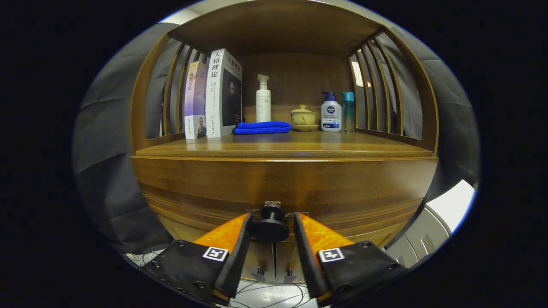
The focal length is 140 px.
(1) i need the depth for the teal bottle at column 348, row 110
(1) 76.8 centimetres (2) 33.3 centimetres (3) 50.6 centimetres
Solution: (2)
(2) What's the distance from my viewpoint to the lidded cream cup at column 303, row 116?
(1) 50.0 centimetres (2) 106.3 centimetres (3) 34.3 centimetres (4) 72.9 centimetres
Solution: (3)
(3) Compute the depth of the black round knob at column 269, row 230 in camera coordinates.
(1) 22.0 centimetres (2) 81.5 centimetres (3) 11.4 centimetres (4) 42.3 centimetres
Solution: (3)
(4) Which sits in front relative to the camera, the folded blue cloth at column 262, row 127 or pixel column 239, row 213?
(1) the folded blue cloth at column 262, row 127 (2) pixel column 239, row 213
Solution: (2)
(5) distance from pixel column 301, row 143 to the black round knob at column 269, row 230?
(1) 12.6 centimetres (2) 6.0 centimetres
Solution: (1)
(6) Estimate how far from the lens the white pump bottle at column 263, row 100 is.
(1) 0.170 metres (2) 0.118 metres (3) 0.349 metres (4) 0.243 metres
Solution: (3)
